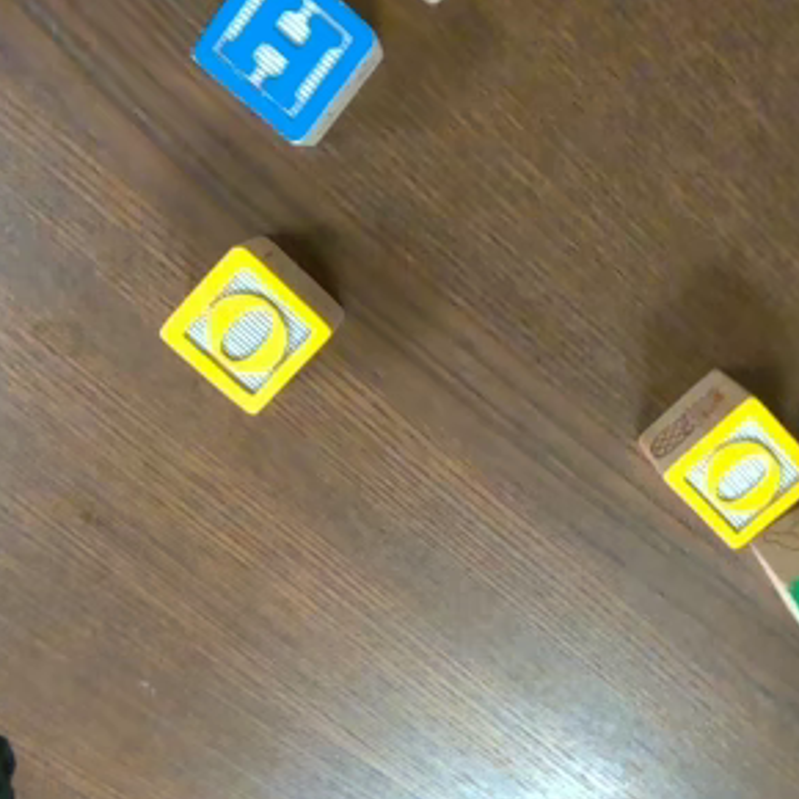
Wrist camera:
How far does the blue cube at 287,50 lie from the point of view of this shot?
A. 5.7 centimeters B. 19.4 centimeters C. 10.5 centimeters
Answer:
B. 19.4 centimeters
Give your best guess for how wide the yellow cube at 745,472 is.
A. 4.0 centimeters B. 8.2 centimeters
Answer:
A. 4.0 centimeters
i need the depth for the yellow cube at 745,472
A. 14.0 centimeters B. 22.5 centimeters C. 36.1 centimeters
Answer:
B. 22.5 centimeters
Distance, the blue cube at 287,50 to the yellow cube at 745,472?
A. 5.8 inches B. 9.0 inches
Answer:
A. 5.8 inches
